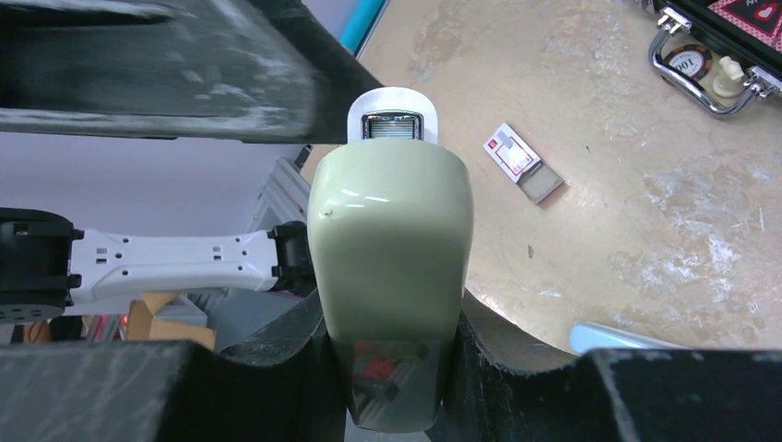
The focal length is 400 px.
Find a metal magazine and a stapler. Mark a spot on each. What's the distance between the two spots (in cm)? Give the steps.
Metal magazine: pixel (394, 126), depth ≈ 10.8 cm
Stapler: pixel (387, 239), depth ≈ 6.2 cm
Offset across the image ≈ 2.9 cm
Depth offset = 10.8 − 6.2 = 4.6 cm
Distance = √(offset across the image² + depth offset²) = √(2.9² + 4.6²) = 5.4 cm
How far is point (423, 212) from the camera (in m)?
0.06
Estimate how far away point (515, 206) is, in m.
0.46
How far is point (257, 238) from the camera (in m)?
0.47
